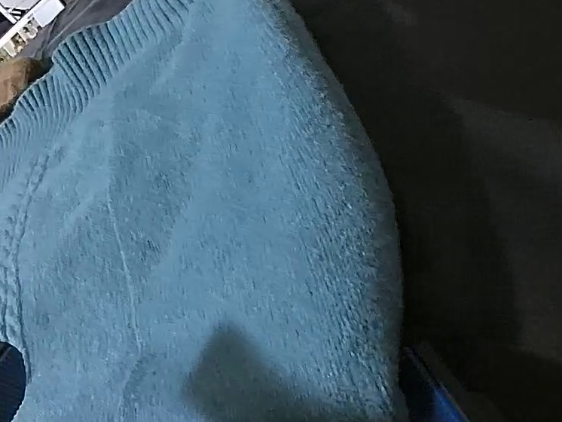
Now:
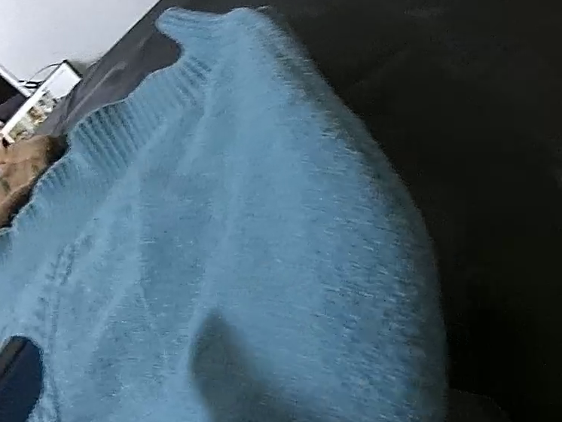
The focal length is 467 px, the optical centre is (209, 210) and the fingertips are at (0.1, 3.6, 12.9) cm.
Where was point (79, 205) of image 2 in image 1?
[56, 119]
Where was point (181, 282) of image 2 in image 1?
[146, 190]
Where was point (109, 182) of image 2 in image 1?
[86, 99]
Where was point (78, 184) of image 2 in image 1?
[57, 99]
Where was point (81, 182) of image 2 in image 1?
[60, 98]
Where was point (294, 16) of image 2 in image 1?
out of view
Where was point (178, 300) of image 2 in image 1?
[143, 207]
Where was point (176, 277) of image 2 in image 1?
[142, 186]
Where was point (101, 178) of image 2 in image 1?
[79, 94]
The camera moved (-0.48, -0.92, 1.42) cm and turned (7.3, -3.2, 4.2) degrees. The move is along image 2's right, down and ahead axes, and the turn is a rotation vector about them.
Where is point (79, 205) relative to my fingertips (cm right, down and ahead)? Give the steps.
Same point in image 1: (56, 119)
Lens distortion: too large to triangulate
Depth ≈ 30.9 cm
Right of the camera ≈ -8.8 cm
Down from the camera ≈ -0.3 cm
Offset = (right, down, depth) - fingertips = (-8.8, -0.3, 30.9) - (0.1, 3.6, 12.9) = (-8.9, -3.9, 18.0) cm
Would the fingertips close on that exact spot? no
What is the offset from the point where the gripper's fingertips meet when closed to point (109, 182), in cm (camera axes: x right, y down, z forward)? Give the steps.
Same point in image 1: (86, 99)
Lens distortion: small
With the camera's turn undone = (86, 99) rotated by (-7.3, 3.2, -4.2) degrees = (110, 169)
Parallax in y = 169 - 182 = -13 px
Pixels from centre = 169 - 210 = -41 px
Depth = (focal length × move down - pixels from centre × move ahead) / parallax = (467 × (-0.92) - (-41) × 1.42) / (-13) = (-429.64 - (-58.22)) / (-13) = -371.42 / (-13) = 28.6 cm
Right of the camera = (x - centre x) × depth / focal length = (109 - 209) × 28.6 / 467 = -6.1 cm
Down from the camera = (y - centre y) × depth / focal length = (182 - 210) × 28.6 / 467 = -1.7 cm
Offset = (right, down, depth) - fingertips = (-6.1, -1.7, 28.6) - (0.1, 3.6, 12.9) = (-6.2, -5.3, 15.7) cm
Would the fingertips close on that exact spot? no
